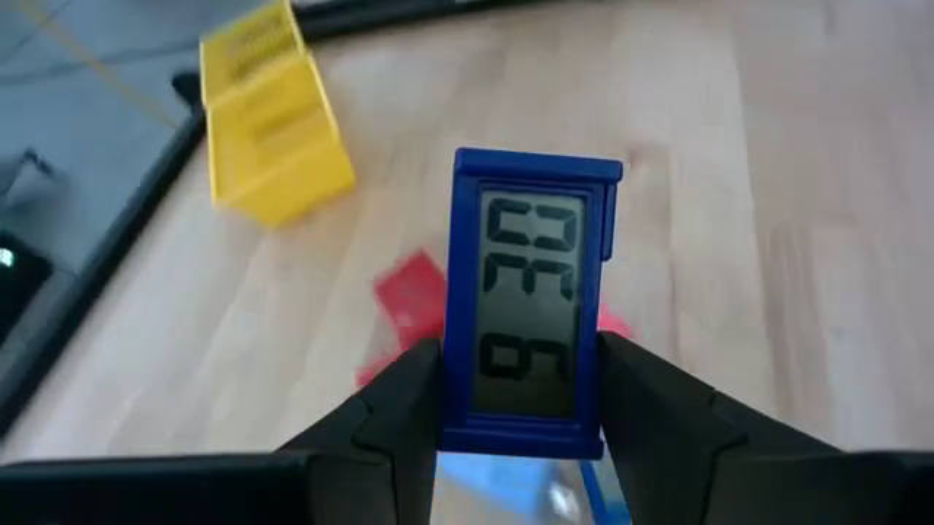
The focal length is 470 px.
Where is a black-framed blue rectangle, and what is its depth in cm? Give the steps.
Pixel: (514, 435)
Endpoints: (518, 454), (539, 154)
Size in pixels = sqrt((539 - 518)^2 + (454 - 154)^2) = 301 px
Actual size: about 5.9 cm
Distance from the camera = focal length * actual size / size in pixels = 470 * 5.9 / 301 = 9.2 cm
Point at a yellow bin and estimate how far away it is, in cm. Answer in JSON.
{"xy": [267, 181], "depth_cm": 36.3}
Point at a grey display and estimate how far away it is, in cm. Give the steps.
Pixel: (530, 220)
Endpoints: (521, 415), (533, 194)
Size in pixels = sqrt((533 - 521)^2 + (415 - 194)^2) = 221 px
Actual size: about 4.5 cm
Distance from the camera = focal length * actual size / size in pixels = 470 * 4.5 / 221 = 9.6 cm
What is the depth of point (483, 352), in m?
0.10
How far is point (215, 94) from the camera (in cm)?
48.8
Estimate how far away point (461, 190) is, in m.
0.10
